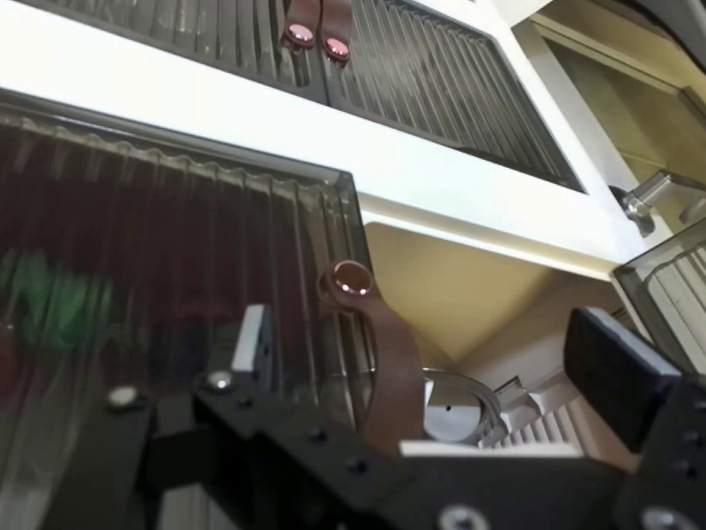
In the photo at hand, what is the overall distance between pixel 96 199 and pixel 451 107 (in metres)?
0.25

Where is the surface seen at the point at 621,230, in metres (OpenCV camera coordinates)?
(0.168, -0.022, 0.353)

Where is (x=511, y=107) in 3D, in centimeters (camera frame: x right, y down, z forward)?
(11.7, -11.7, 41.1)

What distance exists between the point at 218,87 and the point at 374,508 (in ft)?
0.71

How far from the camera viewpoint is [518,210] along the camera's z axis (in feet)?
0.98

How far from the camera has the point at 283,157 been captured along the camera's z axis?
0.780 feet

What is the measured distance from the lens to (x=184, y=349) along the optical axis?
17.4 centimetres

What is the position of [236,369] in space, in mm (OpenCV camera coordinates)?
(-26, 23, 119)

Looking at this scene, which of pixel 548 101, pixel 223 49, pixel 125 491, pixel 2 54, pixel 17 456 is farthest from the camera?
pixel 548 101

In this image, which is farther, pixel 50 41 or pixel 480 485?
pixel 50 41

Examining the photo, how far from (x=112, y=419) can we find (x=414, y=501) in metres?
0.06

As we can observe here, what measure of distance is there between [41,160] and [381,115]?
18.4cm

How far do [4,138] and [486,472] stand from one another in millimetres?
191

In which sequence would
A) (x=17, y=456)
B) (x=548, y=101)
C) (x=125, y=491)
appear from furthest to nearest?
(x=548, y=101)
(x=17, y=456)
(x=125, y=491)

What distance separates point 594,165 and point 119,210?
1.123 feet

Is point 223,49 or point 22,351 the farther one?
point 223,49

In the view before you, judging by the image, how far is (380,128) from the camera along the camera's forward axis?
28.6 cm

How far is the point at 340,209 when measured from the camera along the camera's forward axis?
0.783ft

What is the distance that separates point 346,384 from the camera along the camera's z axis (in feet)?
0.62

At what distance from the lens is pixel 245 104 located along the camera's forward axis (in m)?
0.25

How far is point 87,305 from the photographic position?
0.17 m

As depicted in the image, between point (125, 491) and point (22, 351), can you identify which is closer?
point (125, 491)

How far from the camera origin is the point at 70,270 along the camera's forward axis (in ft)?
0.56
